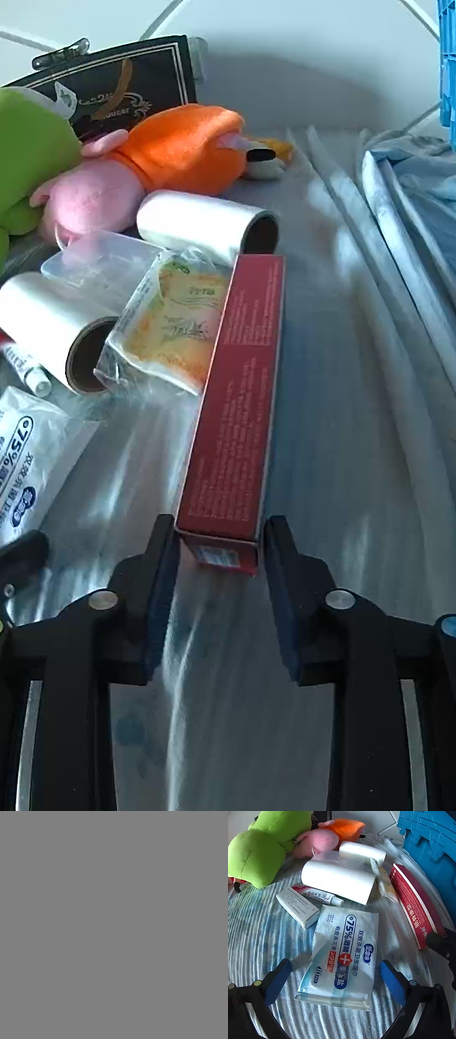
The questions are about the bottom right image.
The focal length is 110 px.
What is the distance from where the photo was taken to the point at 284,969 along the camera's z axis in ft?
0.271

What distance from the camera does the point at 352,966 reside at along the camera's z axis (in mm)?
98

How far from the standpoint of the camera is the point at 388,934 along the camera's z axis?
12.7cm

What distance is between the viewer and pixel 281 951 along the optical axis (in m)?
0.108

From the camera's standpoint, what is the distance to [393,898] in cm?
13.6

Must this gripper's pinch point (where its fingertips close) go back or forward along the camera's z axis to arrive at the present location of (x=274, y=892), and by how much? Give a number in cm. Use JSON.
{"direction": "forward", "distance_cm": 2.6}

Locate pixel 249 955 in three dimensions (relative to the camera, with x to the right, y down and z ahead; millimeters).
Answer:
(-122, 39, 100)

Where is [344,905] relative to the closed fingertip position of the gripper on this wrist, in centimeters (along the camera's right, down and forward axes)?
(1.2, -6.6, 1.4)

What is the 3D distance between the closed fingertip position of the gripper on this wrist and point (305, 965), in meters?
0.039

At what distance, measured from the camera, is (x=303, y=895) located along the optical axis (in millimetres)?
139

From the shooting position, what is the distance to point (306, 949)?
0.113 metres

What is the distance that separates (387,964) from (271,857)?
0.726ft

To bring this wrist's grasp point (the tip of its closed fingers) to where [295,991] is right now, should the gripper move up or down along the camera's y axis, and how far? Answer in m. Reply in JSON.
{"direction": "down", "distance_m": 0.028}

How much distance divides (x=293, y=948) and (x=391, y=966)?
0.343 feet

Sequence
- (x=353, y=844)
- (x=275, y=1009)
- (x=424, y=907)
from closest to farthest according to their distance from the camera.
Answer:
(x=275, y=1009) → (x=424, y=907) → (x=353, y=844)

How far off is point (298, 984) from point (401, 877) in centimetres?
20.2

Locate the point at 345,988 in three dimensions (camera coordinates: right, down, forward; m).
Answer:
(0.004, 0.058, 0.086)

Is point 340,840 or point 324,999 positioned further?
point 340,840

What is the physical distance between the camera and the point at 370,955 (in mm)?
104

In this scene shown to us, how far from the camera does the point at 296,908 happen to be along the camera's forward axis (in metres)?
0.120

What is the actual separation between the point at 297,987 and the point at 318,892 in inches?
4.59

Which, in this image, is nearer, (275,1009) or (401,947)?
(275,1009)

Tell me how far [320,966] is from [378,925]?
0.085m

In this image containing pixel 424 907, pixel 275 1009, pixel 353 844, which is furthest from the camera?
pixel 353 844

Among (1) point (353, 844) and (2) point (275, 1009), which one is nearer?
(2) point (275, 1009)

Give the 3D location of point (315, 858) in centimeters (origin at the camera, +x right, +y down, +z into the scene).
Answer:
(-4.7, -12.7, 17.1)

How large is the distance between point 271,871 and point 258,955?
0.457 ft
